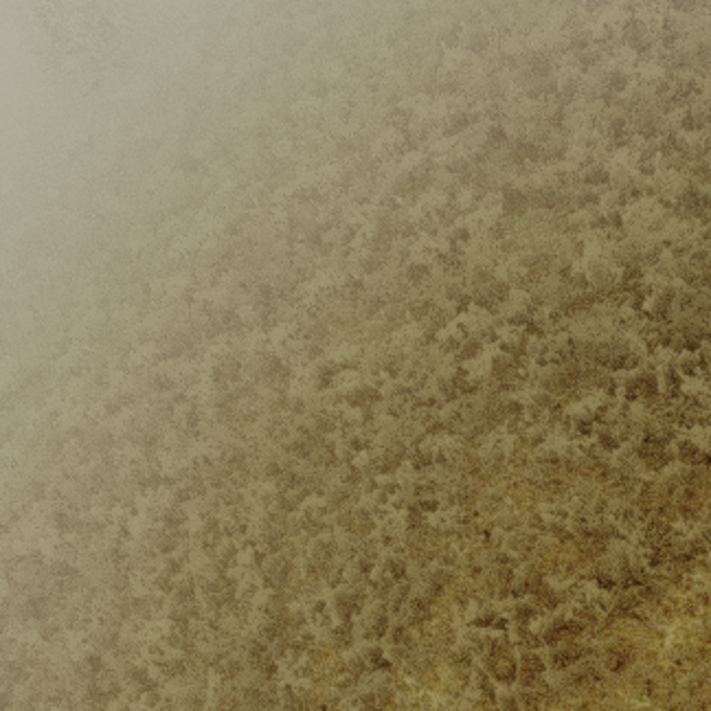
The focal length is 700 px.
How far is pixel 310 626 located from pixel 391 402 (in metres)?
2.79

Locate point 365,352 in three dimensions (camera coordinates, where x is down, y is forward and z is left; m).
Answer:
(-0.02, 9.20, -0.08)

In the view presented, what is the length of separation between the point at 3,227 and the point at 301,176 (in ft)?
28.3

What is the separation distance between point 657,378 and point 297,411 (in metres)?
4.45

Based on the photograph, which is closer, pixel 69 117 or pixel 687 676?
pixel 687 676

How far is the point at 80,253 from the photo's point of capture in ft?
45.5

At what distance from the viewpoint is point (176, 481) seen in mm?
9472

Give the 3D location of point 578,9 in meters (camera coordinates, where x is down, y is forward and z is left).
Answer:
(-5.16, 11.35, -3.25)

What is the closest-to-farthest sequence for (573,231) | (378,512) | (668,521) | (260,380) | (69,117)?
(668,521) < (378,512) < (573,231) < (260,380) < (69,117)

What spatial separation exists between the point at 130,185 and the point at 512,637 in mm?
12204

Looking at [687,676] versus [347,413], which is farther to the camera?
[347,413]

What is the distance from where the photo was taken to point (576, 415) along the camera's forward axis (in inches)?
313

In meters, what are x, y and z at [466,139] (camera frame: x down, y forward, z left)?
(-3.20, 10.96, -1.58)

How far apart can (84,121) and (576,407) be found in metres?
15.8

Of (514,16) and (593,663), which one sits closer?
(593,663)

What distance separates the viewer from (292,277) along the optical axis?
11125 millimetres

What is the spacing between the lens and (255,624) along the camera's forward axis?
737 centimetres

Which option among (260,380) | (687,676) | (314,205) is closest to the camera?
(687,676)

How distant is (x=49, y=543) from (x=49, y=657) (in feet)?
5.16

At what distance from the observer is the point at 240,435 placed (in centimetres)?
952

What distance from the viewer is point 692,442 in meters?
6.89

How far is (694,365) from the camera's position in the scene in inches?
306

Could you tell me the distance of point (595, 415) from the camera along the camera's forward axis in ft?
25.8
